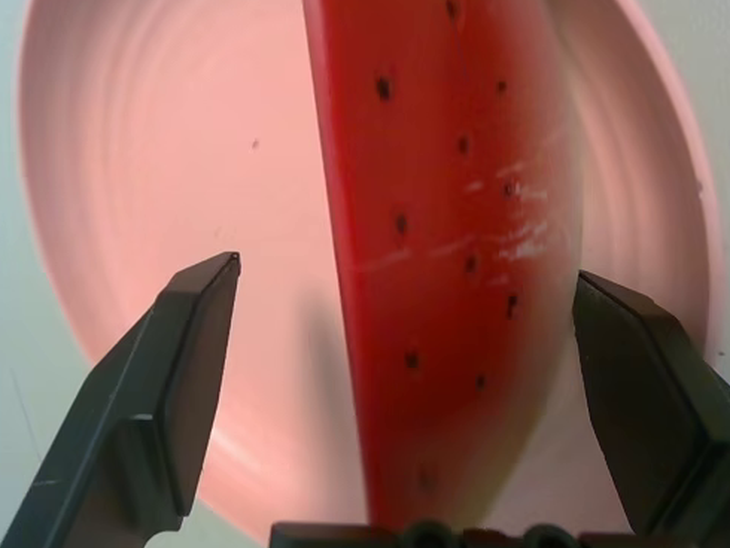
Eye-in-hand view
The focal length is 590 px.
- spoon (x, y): No spoon in this image
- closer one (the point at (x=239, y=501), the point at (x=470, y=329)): The point at (x=470, y=329)
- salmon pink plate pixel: (x=148, y=115)
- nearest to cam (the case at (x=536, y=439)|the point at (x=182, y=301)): Not in the image
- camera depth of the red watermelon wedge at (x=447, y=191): 0.084 meters
